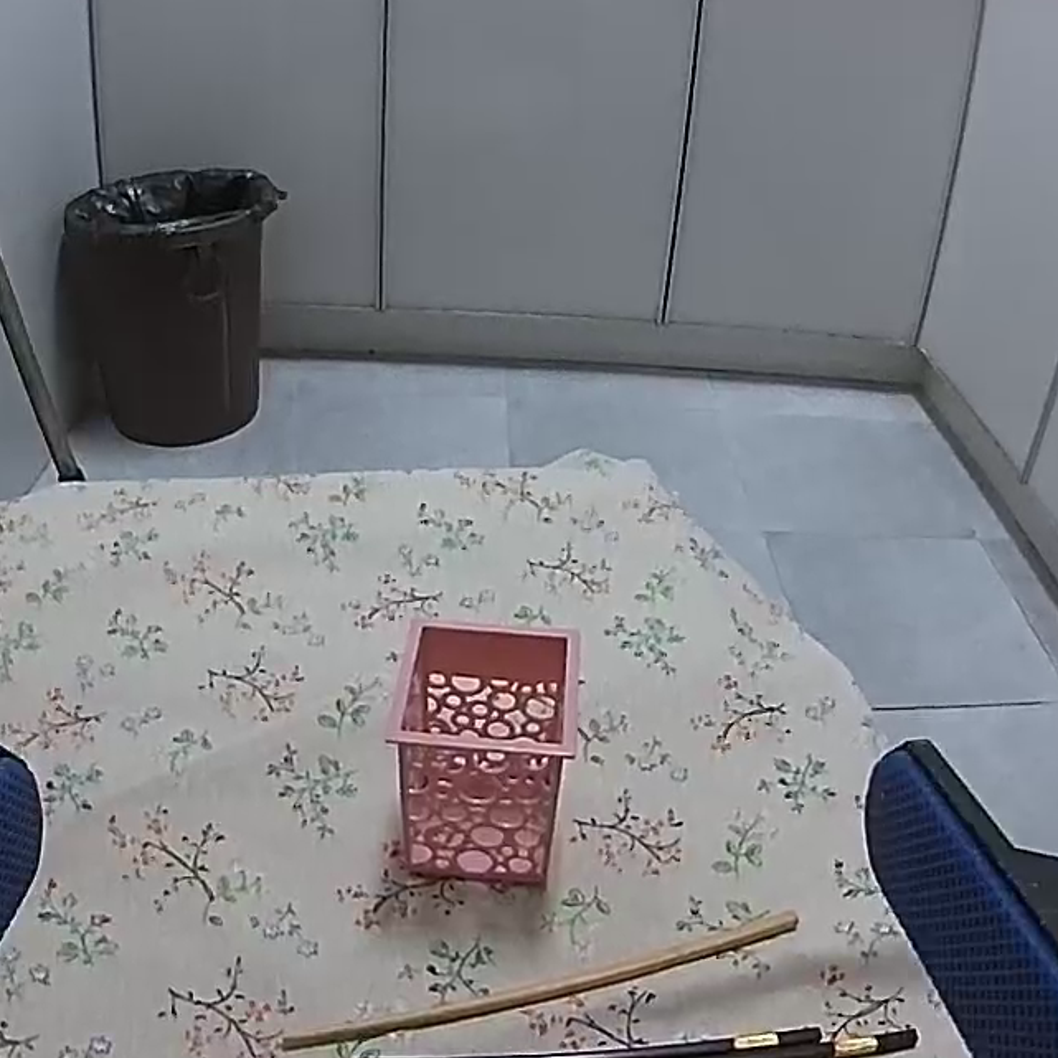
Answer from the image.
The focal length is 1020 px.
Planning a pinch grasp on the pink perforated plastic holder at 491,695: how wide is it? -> Roughly 0.068 meters
